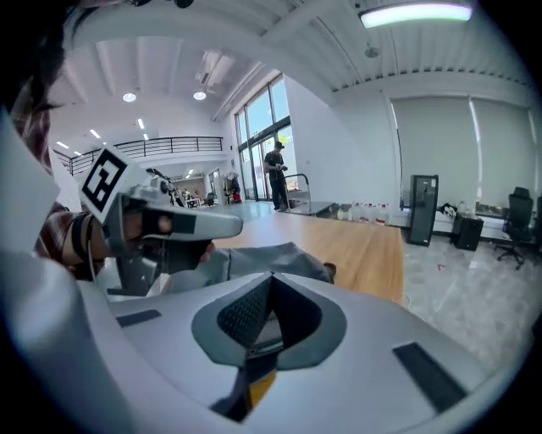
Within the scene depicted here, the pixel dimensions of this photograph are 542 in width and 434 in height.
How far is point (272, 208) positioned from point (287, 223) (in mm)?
3248

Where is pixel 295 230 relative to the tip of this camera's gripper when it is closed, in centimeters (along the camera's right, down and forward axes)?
(14.9, 5.9, 69.5)

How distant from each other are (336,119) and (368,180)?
1585mm

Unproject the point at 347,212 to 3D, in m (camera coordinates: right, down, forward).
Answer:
(1.577, -0.004, 2.473)

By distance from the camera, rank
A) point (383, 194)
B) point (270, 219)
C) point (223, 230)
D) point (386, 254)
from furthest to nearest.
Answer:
point (383, 194) > point (270, 219) > point (386, 254) > point (223, 230)

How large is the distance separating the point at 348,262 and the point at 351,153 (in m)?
2.848

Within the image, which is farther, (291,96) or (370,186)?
(291,96)

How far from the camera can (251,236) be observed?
0.788m

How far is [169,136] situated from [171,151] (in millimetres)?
802

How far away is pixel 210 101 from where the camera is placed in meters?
5.190

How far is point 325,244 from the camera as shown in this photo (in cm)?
56.6

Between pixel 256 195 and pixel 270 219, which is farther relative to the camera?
pixel 256 195

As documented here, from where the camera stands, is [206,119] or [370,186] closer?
[370,186]

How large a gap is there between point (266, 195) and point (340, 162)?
10.844 ft

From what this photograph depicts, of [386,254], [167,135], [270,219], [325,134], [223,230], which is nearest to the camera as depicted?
[223,230]

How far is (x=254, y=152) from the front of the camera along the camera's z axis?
210.06 inches

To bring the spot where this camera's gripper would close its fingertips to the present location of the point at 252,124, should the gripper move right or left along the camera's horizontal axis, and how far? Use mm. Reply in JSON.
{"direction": "left", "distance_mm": 871}

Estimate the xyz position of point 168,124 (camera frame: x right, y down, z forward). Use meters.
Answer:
(-5.219, -4.409, 4.540)

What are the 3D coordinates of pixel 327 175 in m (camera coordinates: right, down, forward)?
(1.334, -0.917, 2.925)

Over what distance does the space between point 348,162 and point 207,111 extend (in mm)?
7541

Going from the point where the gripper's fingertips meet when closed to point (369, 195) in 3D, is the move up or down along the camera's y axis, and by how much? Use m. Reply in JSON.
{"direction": "up", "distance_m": 0.412}

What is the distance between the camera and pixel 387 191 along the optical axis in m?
2.008

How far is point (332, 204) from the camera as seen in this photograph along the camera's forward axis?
9.174 ft

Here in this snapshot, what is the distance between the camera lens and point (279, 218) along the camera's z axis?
110.7 cm

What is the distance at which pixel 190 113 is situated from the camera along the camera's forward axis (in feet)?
16.415

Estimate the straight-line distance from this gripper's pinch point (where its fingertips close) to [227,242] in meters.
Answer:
0.705

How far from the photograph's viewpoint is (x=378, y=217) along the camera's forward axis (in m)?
2.077
